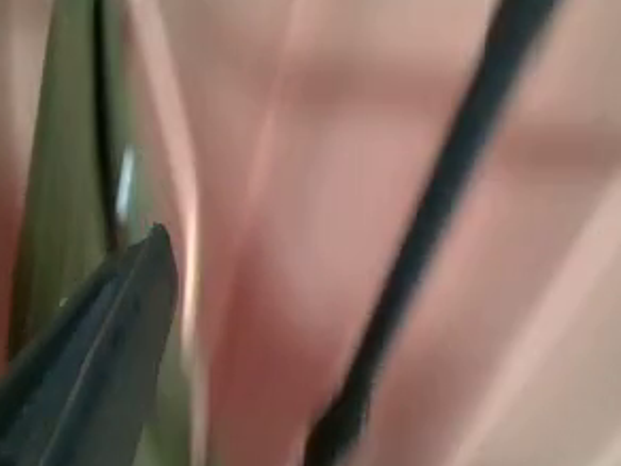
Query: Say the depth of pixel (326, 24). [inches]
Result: about 17.1 in
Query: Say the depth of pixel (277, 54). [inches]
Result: about 17.8 in
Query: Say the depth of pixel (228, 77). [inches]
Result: about 18.2 in
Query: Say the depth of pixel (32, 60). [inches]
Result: about 17.9 in
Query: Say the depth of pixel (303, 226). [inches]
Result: about 21.6 in
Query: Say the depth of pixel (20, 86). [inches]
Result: about 18.3 in
